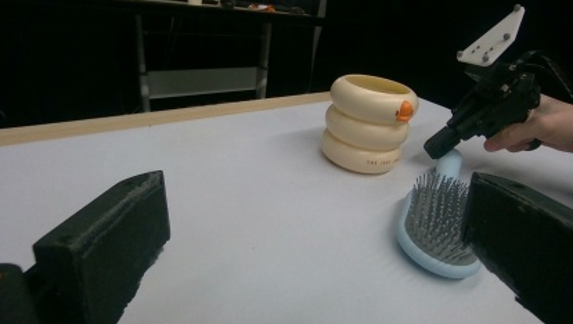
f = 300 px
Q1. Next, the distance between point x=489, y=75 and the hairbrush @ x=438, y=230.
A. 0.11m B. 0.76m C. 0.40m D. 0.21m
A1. D. 0.21m

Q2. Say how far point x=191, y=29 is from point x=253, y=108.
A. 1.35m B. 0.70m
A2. A. 1.35m

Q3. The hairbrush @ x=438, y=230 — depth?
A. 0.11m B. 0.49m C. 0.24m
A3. C. 0.24m

